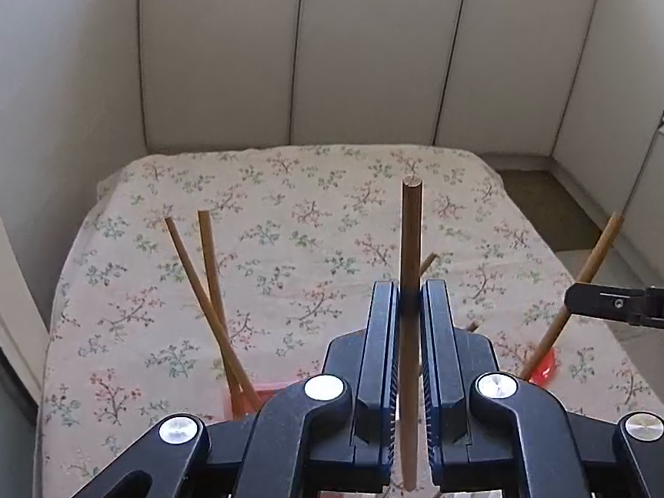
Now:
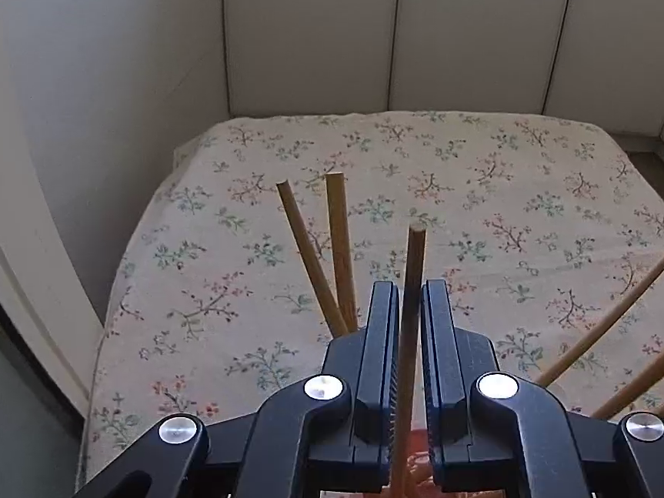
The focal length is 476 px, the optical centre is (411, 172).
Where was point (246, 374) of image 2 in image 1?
[161, 366]
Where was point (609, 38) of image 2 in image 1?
[497, 67]
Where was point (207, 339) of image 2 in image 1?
[130, 341]
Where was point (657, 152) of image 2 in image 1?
[550, 170]
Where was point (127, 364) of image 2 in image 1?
[69, 361]
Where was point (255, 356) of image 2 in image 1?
[167, 352]
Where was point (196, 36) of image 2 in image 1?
[115, 76]
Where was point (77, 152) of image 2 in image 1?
[17, 188]
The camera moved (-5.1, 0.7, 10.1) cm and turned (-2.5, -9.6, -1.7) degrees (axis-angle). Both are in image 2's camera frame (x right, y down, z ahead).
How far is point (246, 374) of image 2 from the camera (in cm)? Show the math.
Same point in image 1: (161, 366)
Lens distortion: too large to triangulate
Depth by eye ≈ 31.9 cm
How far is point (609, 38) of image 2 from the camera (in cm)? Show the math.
Same point in image 1: (497, 67)
Lens distortion: too large to triangulate
Depth by eye ≈ 110.8 cm
